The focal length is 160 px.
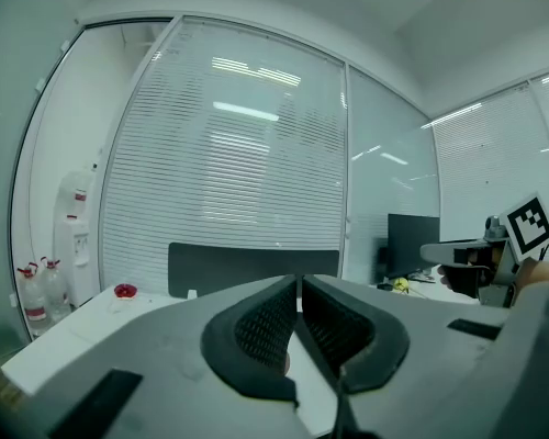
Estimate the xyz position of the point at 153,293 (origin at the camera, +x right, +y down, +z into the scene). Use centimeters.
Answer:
(-52.5, 33.1, 63.2)

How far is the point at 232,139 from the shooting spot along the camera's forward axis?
27.40 inches

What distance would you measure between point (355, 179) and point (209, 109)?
865mm

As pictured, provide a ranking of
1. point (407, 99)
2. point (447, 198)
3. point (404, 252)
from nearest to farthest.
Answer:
1. point (404, 252)
2. point (407, 99)
3. point (447, 198)

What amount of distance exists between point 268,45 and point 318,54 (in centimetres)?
37.1

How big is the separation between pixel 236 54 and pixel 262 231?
0.981m

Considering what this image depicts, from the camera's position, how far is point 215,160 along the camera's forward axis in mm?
685

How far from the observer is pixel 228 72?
2.158 ft

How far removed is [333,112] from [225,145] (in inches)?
26.14

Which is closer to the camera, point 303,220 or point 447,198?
point 303,220

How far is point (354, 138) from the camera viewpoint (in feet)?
2.842

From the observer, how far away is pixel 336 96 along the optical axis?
0.827m

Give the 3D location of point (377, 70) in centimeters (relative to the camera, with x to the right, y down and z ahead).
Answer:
(87.8, -129.2, 93.0)

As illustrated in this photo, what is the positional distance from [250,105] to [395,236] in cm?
104.2

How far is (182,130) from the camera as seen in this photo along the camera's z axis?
637 mm

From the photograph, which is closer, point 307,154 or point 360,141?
point 307,154

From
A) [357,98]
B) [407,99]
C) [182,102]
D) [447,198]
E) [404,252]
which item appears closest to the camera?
[182,102]

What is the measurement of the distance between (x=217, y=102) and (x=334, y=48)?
3.384 feet

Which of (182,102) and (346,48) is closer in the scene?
(182,102)

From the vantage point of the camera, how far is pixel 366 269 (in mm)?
920

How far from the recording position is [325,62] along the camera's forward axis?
798 millimetres

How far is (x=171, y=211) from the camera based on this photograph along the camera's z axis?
653 millimetres

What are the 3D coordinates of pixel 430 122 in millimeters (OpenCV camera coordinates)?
(1733, -1040, 1164)
